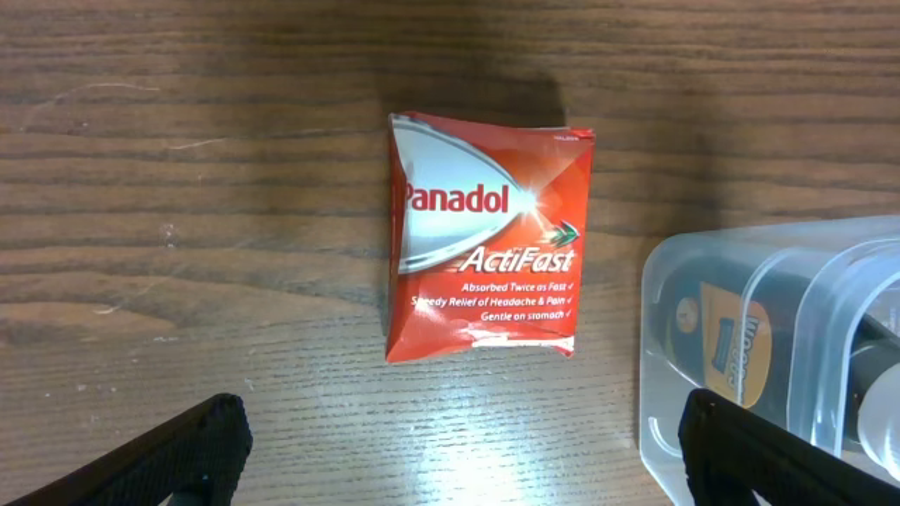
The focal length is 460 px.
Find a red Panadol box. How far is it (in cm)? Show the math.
Location: (484, 241)
Edges: (488, 346), (492, 126)
Apparent size = √((492 − 488)² + (346 − 126)²) = 220 px
Actual size ≈ 7.4 cm
Distance = focal length × actual size ÷ apparent size = 460 × 7.4 ÷ 220 = 15.5 cm
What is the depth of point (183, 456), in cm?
7.5
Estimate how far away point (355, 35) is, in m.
0.170
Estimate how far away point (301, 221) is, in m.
0.178
